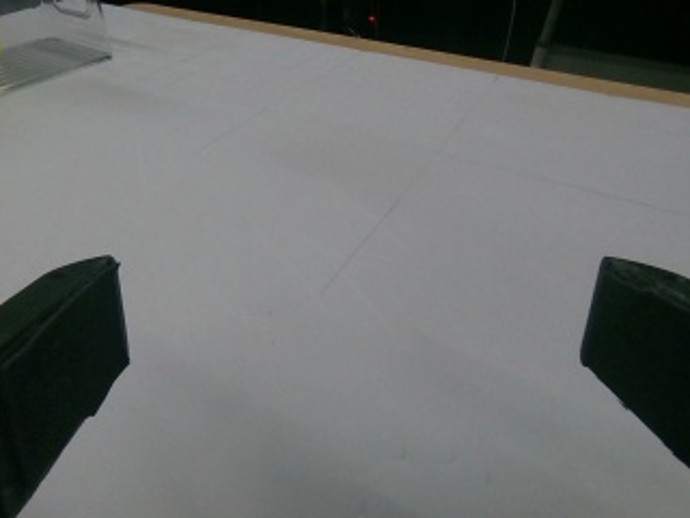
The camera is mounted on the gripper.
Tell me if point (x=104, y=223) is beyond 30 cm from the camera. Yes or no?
no

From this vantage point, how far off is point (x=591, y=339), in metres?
approximately 0.091 m

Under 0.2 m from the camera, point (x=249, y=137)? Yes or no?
no

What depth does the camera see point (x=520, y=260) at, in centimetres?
approximately 20.5 cm

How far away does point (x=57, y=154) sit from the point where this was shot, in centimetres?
approximately 25.5 cm

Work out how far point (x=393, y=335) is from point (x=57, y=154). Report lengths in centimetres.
approximately 21.9 cm

